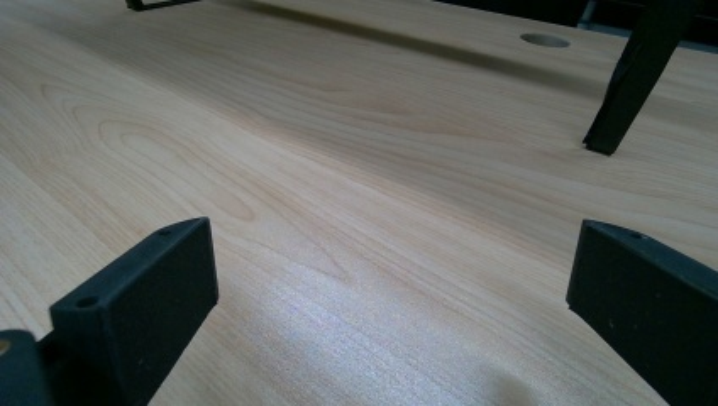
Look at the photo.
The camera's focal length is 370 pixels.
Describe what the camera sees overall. Two dark gripper fingers reach in from the lower left and lower right, open with nothing between them. Beyond them is a mostly bare, pale wood-grain surface with a soft shadow across it. A slanted black leg stands toward the upper right, near a round hole in the surface.
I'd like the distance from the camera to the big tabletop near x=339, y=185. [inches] 9.1 inches
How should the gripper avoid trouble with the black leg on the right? Move around it without bumping it.
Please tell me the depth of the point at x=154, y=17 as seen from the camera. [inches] 19.7 inches
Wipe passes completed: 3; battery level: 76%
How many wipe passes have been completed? 3 passes
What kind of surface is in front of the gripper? It is a light, wood-grain tabletop.
